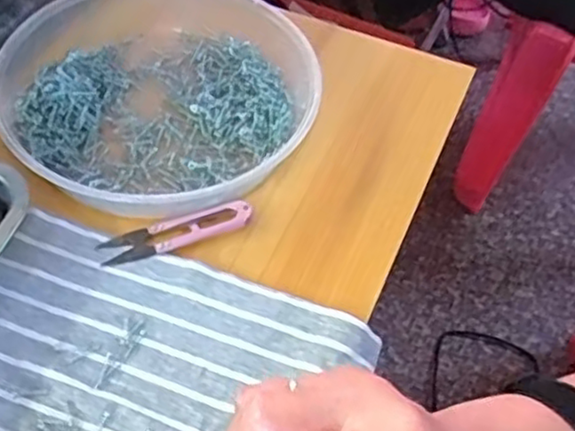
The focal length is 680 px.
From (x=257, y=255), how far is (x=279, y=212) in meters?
0.039

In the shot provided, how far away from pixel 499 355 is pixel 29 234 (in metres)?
0.788

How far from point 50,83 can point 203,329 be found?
221 millimetres

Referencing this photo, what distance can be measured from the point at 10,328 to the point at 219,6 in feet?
0.994

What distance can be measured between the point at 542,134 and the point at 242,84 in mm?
944

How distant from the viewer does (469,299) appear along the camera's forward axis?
1080mm

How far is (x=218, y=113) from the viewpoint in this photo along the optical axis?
0.507 meters

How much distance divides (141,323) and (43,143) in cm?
15.5

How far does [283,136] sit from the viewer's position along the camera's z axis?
1.633 ft

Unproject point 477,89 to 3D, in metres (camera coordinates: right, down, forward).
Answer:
(0.364, -0.241, 1.401)

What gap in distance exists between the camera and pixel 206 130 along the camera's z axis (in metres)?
0.499

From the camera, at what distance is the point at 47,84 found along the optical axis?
19.25 inches

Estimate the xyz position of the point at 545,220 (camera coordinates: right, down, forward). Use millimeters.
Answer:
(428, 12, 1203)

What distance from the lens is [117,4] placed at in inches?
21.79

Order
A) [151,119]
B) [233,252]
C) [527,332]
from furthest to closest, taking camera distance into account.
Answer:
[527,332] > [151,119] > [233,252]

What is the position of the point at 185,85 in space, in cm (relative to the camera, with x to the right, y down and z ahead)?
(-7.9, -9.8, 52.5)

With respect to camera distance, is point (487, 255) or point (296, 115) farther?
point (487, 255)

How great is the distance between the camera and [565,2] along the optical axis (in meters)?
1.151

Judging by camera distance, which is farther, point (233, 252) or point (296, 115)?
point (296, 115)

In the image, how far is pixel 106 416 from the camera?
364 mm

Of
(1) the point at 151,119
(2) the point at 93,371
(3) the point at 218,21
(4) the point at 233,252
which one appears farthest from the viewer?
(3) the point at 218,21

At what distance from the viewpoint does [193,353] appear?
395 millimetres
